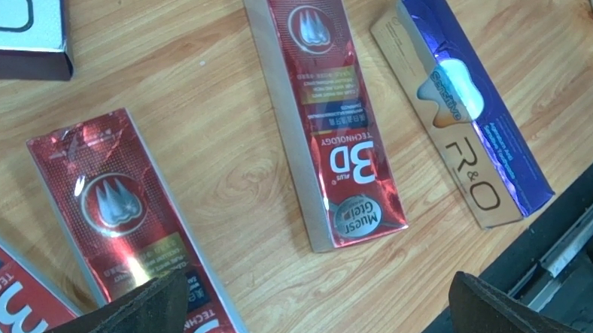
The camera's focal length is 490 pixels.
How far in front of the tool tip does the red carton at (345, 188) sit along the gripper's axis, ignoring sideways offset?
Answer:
5.6 inches
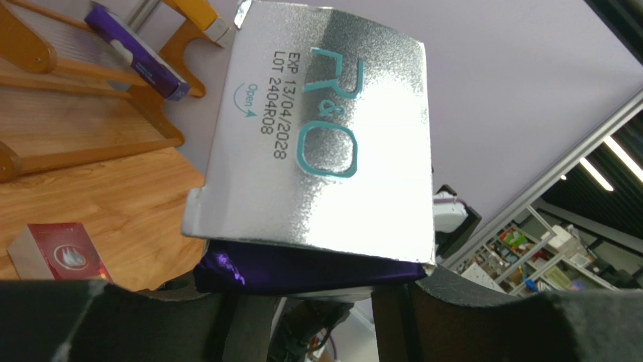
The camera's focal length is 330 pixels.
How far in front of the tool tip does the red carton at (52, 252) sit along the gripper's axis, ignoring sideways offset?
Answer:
3.1 inches
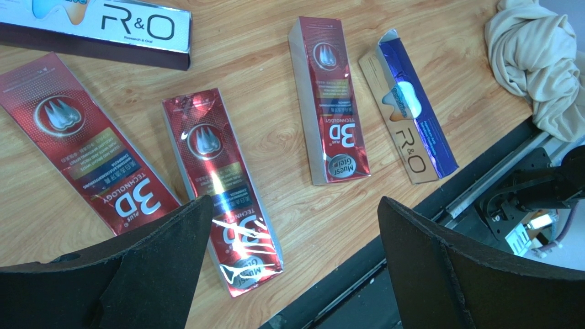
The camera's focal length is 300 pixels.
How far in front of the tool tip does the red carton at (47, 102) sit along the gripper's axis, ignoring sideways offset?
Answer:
4.4 inches
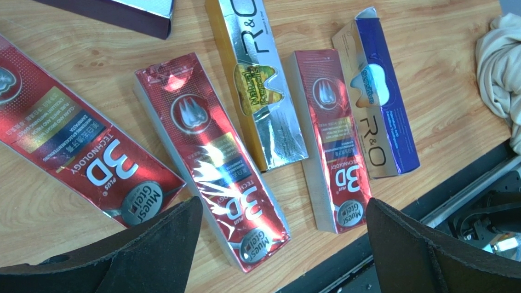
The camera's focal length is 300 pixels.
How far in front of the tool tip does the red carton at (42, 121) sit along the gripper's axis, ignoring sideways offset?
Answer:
3.1 inches
